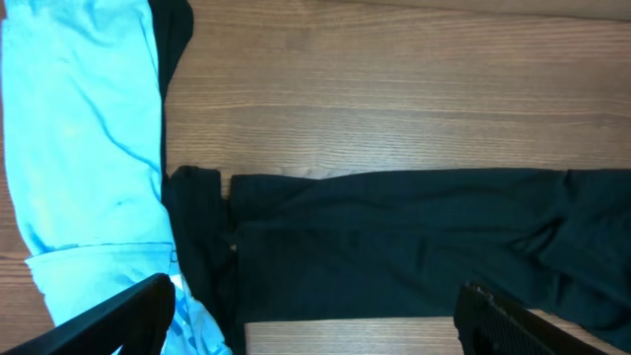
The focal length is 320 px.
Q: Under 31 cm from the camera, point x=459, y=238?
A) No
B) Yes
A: A
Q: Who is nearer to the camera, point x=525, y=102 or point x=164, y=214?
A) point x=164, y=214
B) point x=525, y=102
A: A
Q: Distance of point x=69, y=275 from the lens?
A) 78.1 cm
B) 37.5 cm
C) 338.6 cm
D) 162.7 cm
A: B
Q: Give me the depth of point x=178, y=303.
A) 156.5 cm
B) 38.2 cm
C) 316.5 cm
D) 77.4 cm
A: B
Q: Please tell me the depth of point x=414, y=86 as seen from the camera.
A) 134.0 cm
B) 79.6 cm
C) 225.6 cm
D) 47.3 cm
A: D
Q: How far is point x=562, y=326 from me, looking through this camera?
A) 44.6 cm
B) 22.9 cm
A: A
